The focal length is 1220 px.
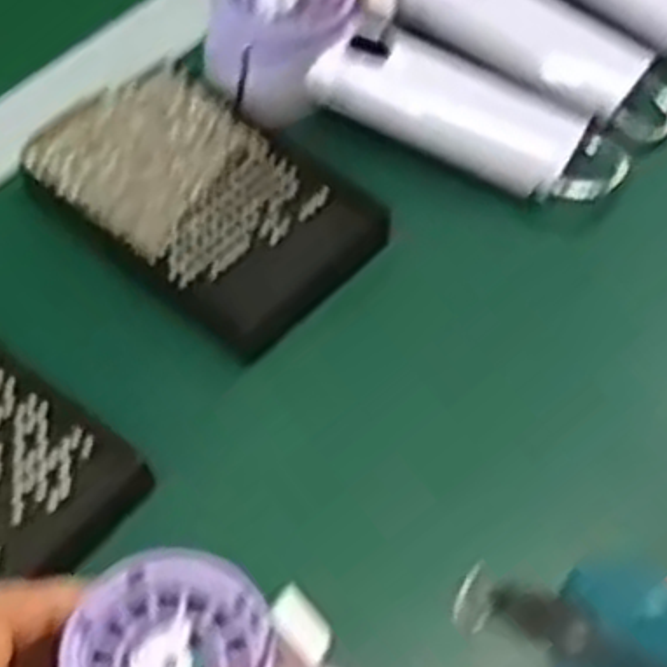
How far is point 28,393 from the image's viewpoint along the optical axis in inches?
18.09

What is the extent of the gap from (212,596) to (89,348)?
0.134 metres

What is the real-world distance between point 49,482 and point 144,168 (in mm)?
151

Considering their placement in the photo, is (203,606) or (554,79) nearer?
(203,606)

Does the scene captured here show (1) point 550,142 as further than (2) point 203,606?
Yes

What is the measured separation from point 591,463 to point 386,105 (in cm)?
20.3

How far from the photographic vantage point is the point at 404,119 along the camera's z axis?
0.532 metres

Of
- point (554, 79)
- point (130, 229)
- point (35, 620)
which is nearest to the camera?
point (35, 620)

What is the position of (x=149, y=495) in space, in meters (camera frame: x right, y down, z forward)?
(-0.068, 0.060, 0.446)

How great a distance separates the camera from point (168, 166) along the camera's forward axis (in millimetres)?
523

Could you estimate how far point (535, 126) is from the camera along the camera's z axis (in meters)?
0.536

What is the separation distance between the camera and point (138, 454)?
44.7 cm

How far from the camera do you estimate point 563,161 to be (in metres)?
0.526

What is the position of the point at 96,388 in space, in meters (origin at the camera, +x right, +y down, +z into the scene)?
(-0.090, 0.021, 0.456)

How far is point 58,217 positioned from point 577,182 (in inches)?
8.76

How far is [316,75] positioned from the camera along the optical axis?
1.773 ft

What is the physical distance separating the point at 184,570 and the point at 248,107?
0.820ft

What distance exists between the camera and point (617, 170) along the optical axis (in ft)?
1.777

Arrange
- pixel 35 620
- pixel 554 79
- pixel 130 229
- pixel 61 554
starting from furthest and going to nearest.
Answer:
pixel 554 79 > pixel 130 229 > pixel 61 554 > pixel 35 620

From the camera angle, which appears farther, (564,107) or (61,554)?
(564,107)

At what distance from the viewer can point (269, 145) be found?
0.537 metres

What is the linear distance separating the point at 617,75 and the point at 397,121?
10.5 centimetres

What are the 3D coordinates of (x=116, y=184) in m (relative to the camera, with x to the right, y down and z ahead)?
(-0.092, -0.063, 0.514)
